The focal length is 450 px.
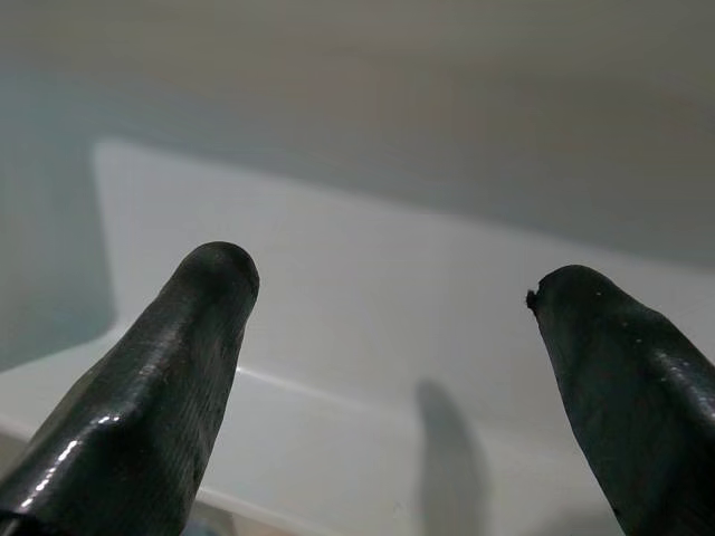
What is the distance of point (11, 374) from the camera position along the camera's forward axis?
17.6 centimetres

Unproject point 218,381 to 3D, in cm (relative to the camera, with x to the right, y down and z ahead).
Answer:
(-2.4, 2.0, 7.8)

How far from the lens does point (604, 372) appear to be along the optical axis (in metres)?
0.072

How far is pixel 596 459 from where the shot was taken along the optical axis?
0.077 m

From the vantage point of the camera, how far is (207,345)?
0.235 ft

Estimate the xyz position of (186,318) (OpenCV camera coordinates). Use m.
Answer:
(-0.026, 0.008, 0.068)

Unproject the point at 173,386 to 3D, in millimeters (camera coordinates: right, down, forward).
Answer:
(-25, 17, 61)

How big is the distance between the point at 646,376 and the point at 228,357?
0.225 ft

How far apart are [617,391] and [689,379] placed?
1.1 centimetres

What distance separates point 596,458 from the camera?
3.04 inches

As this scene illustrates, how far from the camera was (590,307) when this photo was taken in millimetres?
79

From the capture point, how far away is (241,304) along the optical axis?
0.089 metres

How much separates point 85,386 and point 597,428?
0.078 m

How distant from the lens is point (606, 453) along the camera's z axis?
7.3cm

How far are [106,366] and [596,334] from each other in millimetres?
75

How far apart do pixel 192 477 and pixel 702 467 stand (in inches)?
2.77

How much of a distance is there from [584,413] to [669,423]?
0.020 m

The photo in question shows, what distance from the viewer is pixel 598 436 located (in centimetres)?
7.5
